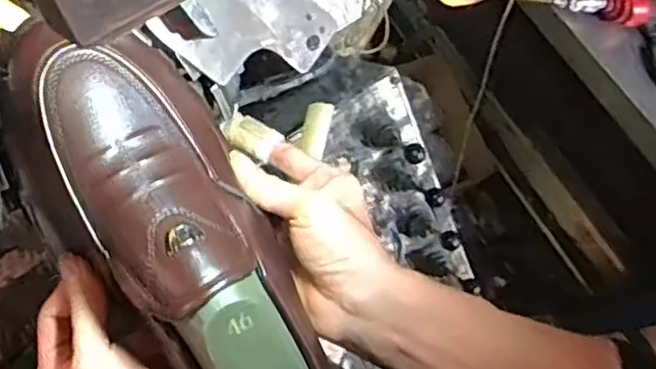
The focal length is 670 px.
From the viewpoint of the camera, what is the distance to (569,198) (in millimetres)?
1416

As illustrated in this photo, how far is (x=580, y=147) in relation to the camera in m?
1.396

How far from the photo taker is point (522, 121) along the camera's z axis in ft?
4.676

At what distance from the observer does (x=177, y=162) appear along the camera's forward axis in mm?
378

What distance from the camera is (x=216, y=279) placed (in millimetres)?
352

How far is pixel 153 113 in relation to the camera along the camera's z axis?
38.2 centimetres

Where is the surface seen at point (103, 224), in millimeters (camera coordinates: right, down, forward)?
(-122, 22, 352)

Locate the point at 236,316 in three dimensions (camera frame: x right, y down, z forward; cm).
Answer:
(-4.9, 6.6, 35.2)

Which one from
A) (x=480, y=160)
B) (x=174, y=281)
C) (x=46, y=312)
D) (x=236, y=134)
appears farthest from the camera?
(x=480, y=160)

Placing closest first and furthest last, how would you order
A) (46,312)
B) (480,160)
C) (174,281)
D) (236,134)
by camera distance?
(174,281)
(46,312)
(236,134)
(480,160)

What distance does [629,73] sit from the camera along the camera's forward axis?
87.6 cm

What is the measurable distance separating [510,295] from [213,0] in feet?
4.365

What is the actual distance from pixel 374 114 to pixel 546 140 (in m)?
0.725

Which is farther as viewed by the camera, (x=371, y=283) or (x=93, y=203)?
(x=371, y=283)

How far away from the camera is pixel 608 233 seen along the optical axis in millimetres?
1375

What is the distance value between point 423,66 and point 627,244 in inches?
19.42

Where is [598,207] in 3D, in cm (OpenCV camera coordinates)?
(49.2, 3.3, 139.1)

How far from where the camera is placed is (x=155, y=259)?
34.9cm

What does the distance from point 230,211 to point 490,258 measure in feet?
4.390

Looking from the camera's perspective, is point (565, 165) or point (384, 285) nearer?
point (384, 285)

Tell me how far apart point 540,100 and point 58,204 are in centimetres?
118.7

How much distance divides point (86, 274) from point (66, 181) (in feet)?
0.215
